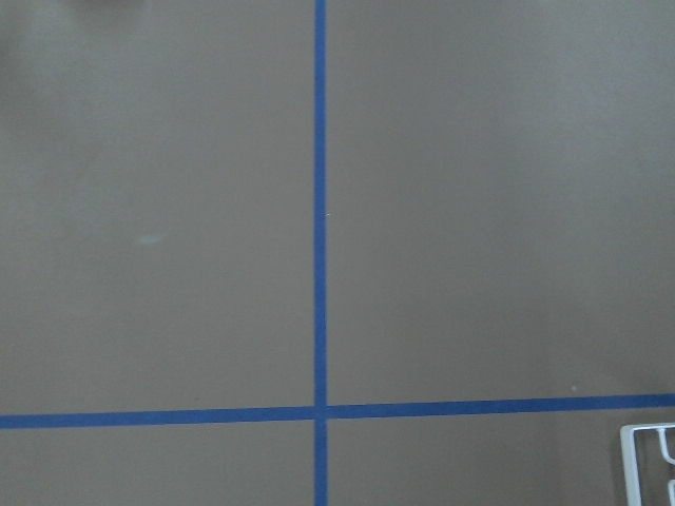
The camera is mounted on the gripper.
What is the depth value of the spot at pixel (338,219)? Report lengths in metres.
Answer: 0.416 m
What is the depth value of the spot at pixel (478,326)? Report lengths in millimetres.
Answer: 399 mm
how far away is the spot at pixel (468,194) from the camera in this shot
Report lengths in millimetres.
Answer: 421 mm
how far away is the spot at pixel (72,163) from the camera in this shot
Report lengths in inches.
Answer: 16.7 in
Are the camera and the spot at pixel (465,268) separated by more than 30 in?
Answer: No
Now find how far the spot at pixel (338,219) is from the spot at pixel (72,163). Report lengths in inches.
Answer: 9.3 in
